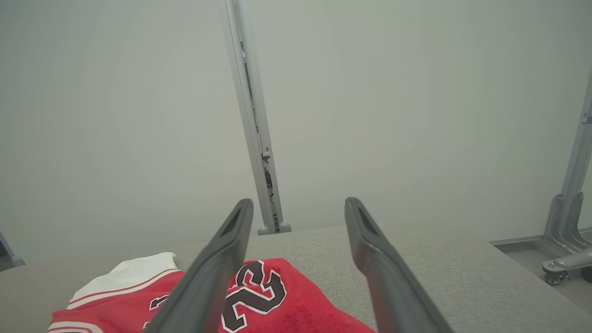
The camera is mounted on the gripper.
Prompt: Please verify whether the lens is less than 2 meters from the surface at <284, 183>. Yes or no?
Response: Yes.

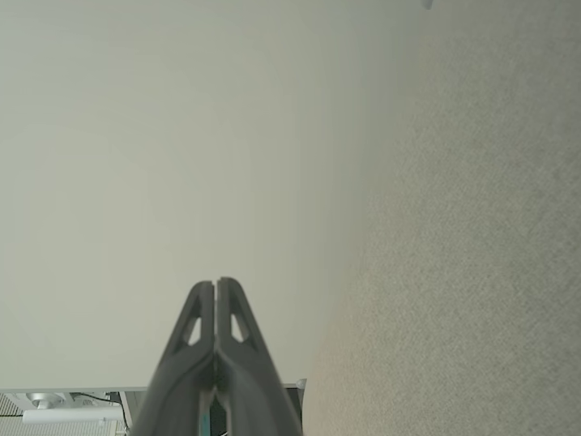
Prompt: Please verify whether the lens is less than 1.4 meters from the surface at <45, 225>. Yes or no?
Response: Yes.

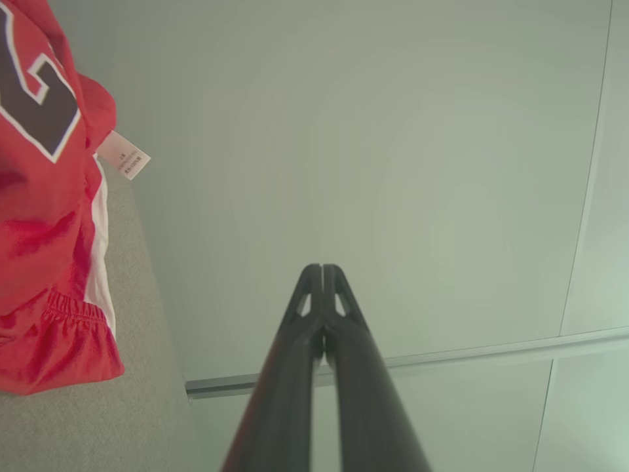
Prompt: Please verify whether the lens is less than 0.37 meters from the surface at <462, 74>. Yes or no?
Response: No.

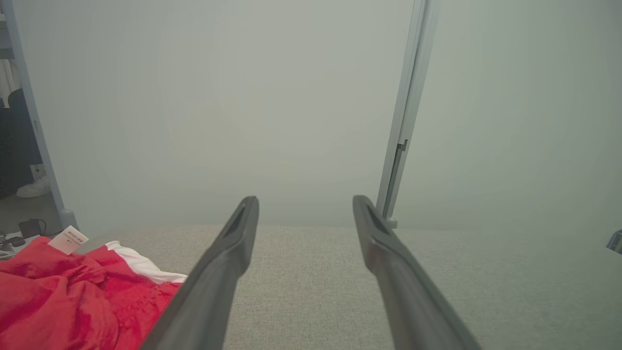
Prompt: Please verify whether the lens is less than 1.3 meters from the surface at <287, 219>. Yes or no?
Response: Yes.

